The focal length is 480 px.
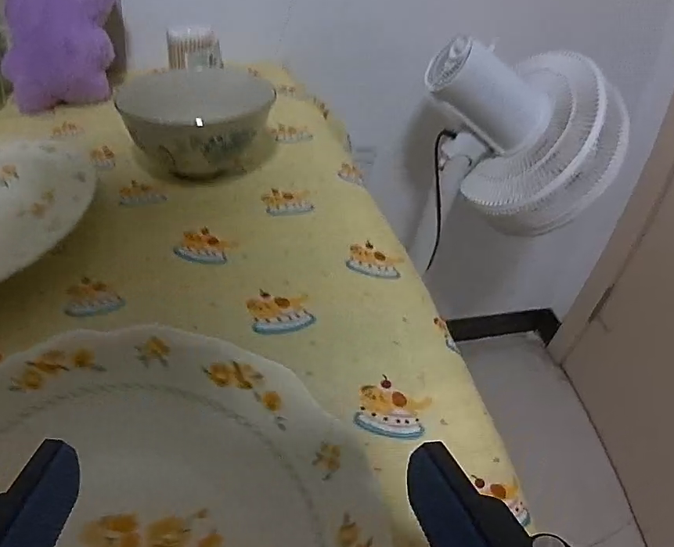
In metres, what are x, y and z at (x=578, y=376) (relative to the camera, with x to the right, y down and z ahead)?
(0.682, 0.264, 1.203)

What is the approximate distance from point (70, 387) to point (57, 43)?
0.421 m

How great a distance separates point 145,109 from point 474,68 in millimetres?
382

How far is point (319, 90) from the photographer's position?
26.99 inches

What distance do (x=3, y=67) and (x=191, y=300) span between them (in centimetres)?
42.6

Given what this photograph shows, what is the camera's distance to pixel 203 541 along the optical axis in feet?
0.565

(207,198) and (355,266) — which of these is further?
(207,198)

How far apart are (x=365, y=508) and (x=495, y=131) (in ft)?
1.773

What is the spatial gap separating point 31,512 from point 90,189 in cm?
27.9

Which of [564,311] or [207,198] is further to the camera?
[564,311]

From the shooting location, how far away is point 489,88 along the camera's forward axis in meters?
0.545

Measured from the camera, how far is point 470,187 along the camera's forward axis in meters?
0.661

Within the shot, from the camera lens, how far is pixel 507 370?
1237 mm

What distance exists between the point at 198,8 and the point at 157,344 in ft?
1.706

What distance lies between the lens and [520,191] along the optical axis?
22.84 inches

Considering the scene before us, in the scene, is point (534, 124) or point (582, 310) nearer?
point (534, 124)

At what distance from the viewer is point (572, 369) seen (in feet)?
4.016

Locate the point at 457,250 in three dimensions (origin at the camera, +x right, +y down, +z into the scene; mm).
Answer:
(266, -52, 1039)

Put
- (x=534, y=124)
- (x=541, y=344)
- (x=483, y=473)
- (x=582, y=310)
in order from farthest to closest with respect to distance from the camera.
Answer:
(x=541, y=344)
(x=582, y=310)
(x=534, y=124)
(x=483, y=473)

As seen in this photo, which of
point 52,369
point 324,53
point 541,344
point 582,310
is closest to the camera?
point 52,369

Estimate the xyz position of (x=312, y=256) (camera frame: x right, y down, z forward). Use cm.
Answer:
(-1.6, -1.2, 32.8)

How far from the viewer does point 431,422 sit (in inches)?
9.55

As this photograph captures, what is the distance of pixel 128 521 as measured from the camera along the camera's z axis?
17.2cm
